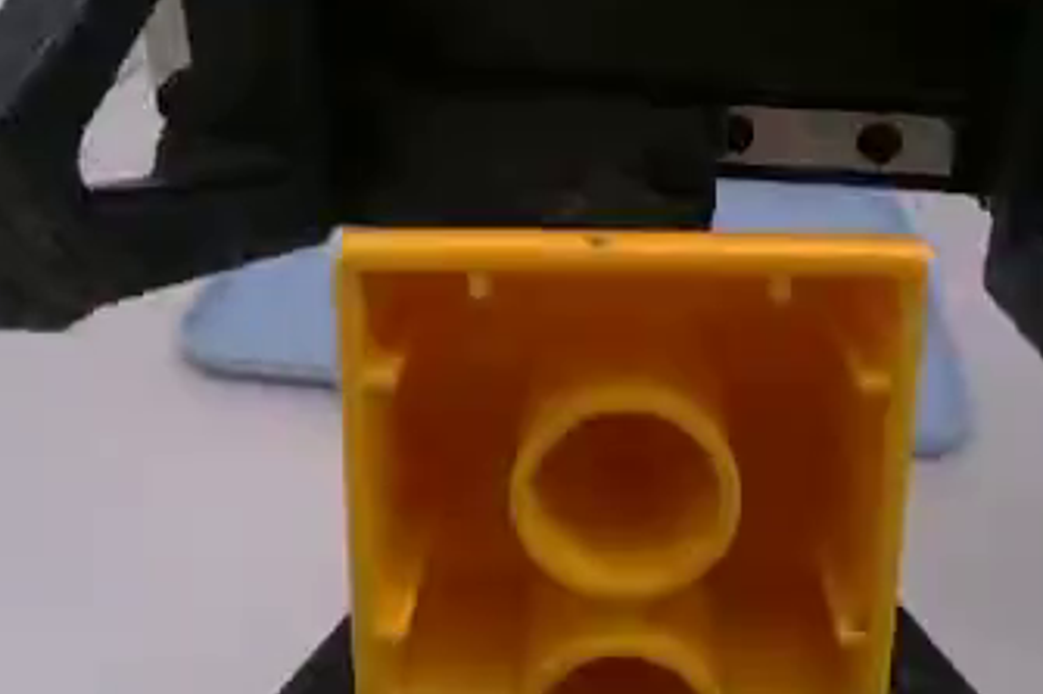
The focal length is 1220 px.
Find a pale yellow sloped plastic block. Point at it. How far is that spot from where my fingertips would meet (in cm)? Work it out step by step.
Where the fingertips would meet: pixel (624, 661), depth ≈ 9.5 cm
Pale yellow sloped plastic block: pixel (630, 443), depth ≈ 7.4 cm
Ahead = object depth - fingertip depth = 7.4 - 9.5 = -2.1 cm
Right of the fingertips ≈ 0.0 cm
Down from the fingertips ≈ -2.1 cm
Straight-line distance = sqrt(ahead^2 + right^2 + down^2) = sqrt((-2.1)^2 + 0.0^2 + (-2.1)^2) = 3.0 cm
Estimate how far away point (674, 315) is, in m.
0.067
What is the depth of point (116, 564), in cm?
46.1
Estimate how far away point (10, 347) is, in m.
0.580
